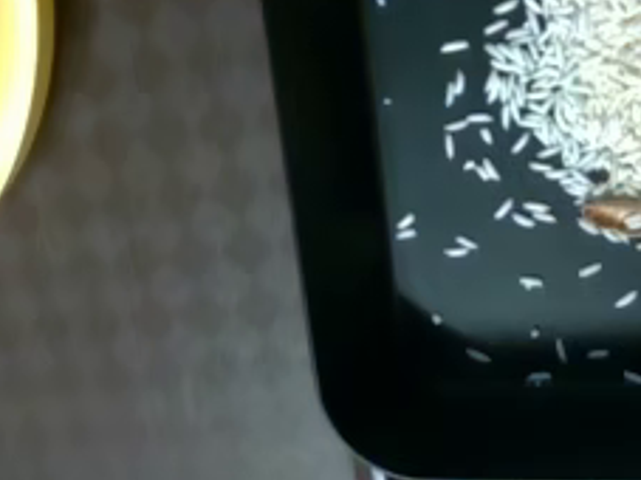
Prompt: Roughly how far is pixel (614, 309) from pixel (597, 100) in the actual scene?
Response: It's about 5.5 cm.

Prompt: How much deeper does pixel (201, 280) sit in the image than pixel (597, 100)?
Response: Around 5.5 cm deeper.

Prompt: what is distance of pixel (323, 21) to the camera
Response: Pixel (323, 21) sits about 23.0 cm away.

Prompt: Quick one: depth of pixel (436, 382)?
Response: 25.5 cm, roughly.

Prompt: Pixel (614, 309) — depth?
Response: Roughly 23.4 cm from the viewpoint.

